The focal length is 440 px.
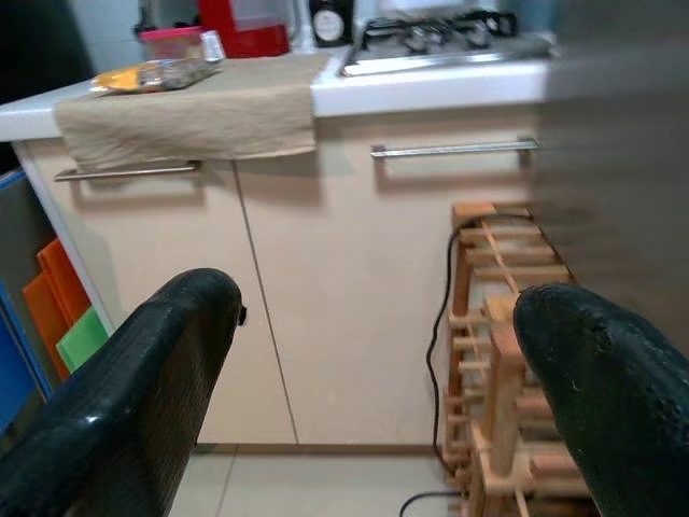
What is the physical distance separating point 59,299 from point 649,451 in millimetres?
824

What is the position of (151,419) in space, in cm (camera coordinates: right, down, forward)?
(-2.8, 2.4, 6.2)

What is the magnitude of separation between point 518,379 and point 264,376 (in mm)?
545

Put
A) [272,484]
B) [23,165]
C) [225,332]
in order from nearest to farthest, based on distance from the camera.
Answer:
[225,332] → [23,165] → [272,484]

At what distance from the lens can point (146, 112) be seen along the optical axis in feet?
1.80

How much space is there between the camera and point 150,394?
0.202 feet

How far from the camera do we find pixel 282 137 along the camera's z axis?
0.54 meters

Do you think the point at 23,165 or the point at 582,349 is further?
the point at 23,165

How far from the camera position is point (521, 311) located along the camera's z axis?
0.10m

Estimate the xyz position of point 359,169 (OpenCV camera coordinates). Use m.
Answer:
(0.018, -0.110, 0.581)

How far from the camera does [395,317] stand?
0.71m

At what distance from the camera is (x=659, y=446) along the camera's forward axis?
0.06m

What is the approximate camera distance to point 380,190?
0.59 metres

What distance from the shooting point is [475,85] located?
0.51 meters

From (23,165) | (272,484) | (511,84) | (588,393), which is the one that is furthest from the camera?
(272,484)

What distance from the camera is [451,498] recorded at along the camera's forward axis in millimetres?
840

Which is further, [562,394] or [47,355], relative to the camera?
[47,355]

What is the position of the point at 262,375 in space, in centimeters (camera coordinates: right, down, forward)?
(-15.4, 22.6, 81.0)

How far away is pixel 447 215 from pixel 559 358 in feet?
1.75

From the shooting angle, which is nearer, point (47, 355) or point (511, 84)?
point (511, 84)

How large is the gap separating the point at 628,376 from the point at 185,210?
0.64 m

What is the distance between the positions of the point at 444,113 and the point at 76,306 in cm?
66.4

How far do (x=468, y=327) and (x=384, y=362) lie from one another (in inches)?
6.99
